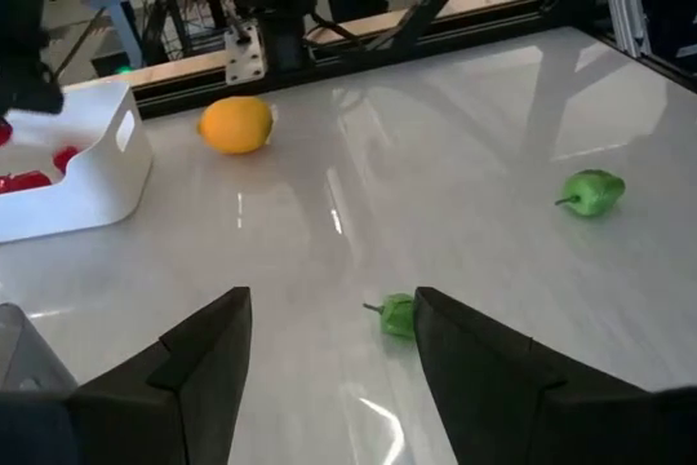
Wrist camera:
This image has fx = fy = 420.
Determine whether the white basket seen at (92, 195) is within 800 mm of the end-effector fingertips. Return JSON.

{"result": true}

